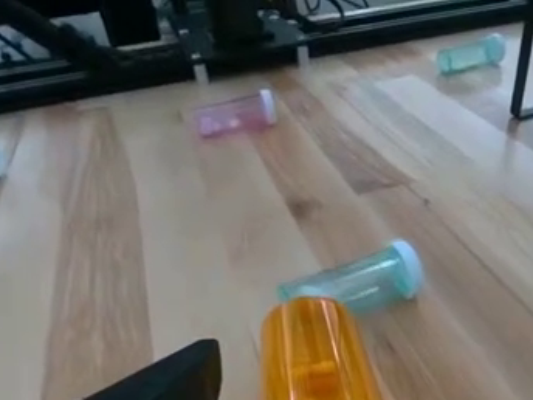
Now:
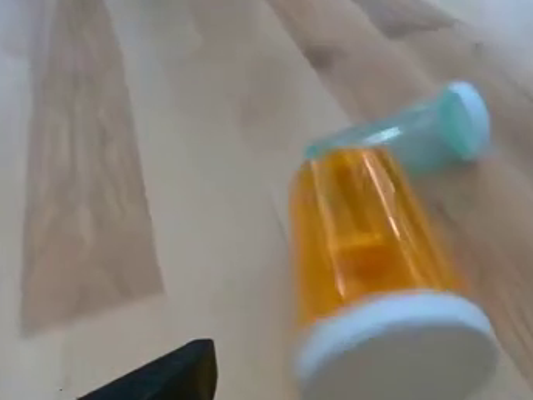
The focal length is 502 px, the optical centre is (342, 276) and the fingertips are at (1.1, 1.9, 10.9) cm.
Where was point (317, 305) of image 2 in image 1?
out of view
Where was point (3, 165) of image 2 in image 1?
[33, 293]
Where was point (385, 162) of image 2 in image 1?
[338, 308]
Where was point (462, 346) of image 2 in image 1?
out of view
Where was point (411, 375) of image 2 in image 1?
out of view
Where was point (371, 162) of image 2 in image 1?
[327, 308]
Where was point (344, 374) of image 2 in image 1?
out of view
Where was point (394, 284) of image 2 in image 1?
out of view
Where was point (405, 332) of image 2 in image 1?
out of view
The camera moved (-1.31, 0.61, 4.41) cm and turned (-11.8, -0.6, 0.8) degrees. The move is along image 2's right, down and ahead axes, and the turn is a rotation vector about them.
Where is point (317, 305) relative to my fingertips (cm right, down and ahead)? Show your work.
Match in image 1: out of view, so can't triangulate
Estimated depth ≈ 10.7 cm
Right of the camera = (x - centre x) · depth / focal length = (317 - 342) · 10.7 / 502 = -0.5 cm
Down from the camera = (y - centre y) · depth / focal length = (305 - 276) · 10.7 / 502 = 0.6 cm
From the fingertips = (right, down, depth) - fingertips = (-0.5, 0.6, 10.7) - (1.1, 1.9, 10.9) = (-1.6, -1.3, -0.2) cm
Is that point where the fingertips would close? maybe
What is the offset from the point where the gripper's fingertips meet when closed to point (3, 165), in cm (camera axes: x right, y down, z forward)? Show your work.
Match in image 1: (33, 293)
Lens distortion: small
With the camera's turn undone = (33, 293) rotated by (11.8, 0.6, -0.8) degrees = (36, 193)
Disparity in x = 36 - 3 = 33 px
Pixels from centre = 36 - 342 = -306 px
Depth = (focal length · move right - pixels from centre · move ahead) / disparity = (502 · (-1.31) - (-306) · 4.41) / 33 = (-657.62 - (-1349.46)) / 33 = 691.84 / 33 = 21.0 cm
Right of the camera ≈ -14.4 cm
Down from the camera ≈ -4.7 cm
From the fingertips = (right, down, depth) - fingertips = (-14.4, -4.7, 21.0) - (1.1, 1.9, 10.9) = (-15.5, -6.6, 10.1) cm
Is that point where the fingertips would close? no
